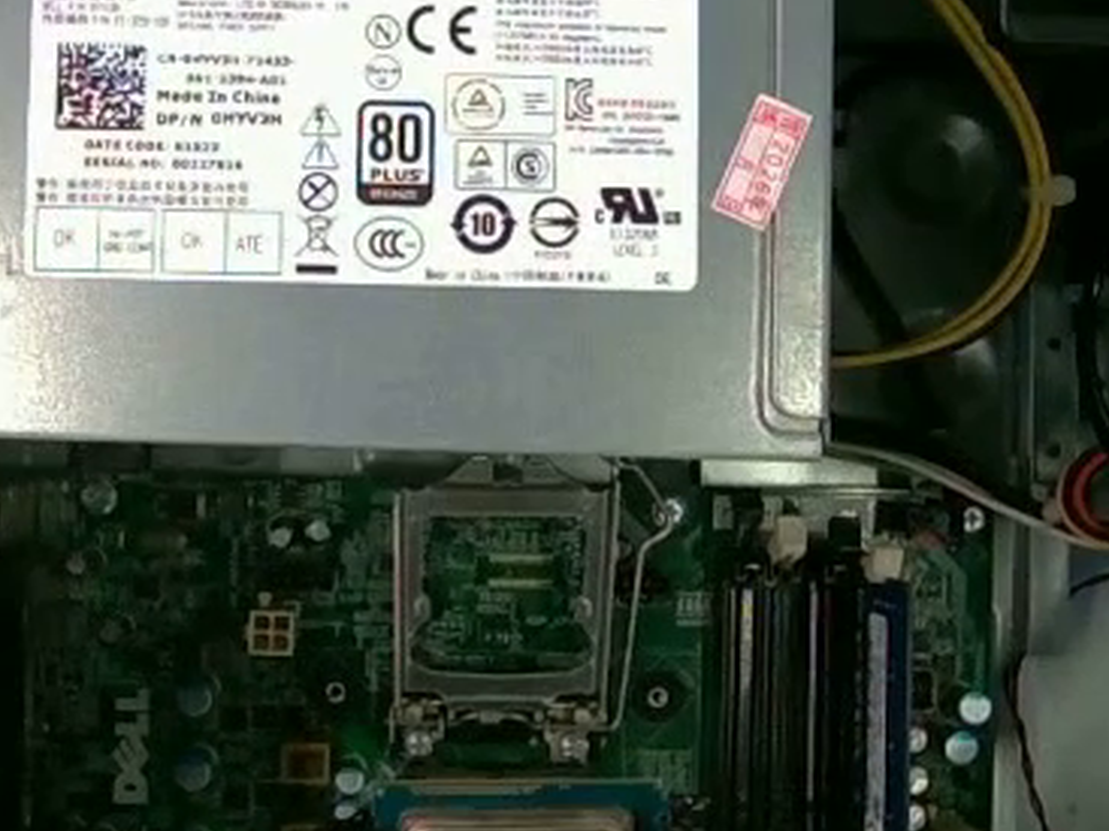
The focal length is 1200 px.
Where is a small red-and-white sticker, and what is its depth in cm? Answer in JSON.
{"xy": [781, 158], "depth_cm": 14.1}
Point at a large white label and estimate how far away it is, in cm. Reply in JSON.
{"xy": [364, 110], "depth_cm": 13.9}
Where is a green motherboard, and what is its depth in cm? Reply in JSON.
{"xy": [152, 714], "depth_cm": 27.5}
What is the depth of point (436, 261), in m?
0.14
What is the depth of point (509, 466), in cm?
25.5
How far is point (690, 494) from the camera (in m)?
0.28
